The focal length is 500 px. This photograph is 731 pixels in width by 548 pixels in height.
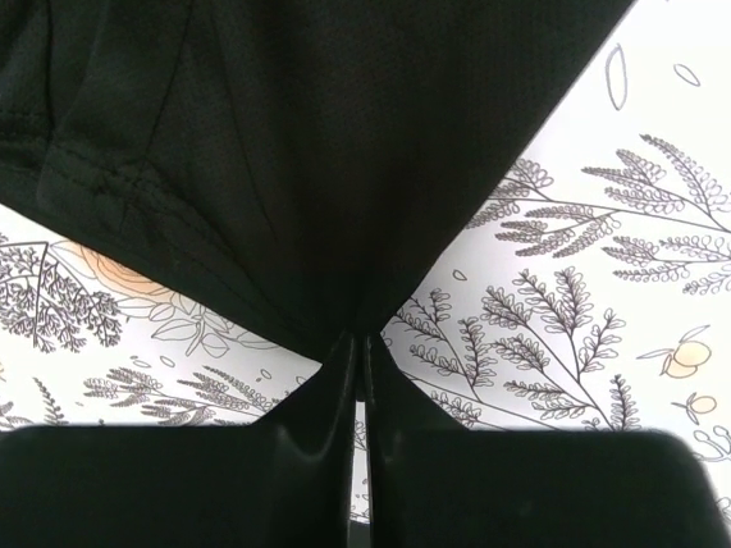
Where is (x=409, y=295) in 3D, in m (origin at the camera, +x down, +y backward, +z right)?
(0.006, -0.140, 0.012)

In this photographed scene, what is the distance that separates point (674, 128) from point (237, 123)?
0.326 feet

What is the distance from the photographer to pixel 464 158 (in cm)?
11.9

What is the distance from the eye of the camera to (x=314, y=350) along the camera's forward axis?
15.6 centimetres

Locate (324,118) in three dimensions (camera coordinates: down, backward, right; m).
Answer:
(-0.037, -0.118, -0.010)

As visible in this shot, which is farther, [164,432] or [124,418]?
[124,418]

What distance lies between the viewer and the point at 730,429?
14.9 centimetres

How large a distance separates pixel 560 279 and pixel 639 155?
36 millimetres

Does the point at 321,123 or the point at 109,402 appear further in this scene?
the point at 109,402

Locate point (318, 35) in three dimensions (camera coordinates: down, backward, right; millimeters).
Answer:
(-52, -109, -10)

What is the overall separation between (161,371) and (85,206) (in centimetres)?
6.3

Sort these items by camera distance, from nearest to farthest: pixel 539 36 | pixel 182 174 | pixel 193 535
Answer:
pixel 193 535 < pixel 539 36 < pixel 182 174

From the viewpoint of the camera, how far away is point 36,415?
0.195 meters

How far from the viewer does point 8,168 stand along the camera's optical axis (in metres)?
0.135

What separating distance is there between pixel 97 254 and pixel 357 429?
10.8cm

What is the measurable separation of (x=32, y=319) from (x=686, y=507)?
7.51 inches

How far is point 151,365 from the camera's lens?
0.171 meters

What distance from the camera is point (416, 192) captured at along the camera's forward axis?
126mm

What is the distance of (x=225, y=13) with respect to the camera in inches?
4.28

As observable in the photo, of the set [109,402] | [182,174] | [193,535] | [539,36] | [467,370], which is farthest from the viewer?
[109,402]

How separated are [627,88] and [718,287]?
58mm

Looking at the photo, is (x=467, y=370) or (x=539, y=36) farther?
(x=467, y=370)

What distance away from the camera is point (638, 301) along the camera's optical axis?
0.132m
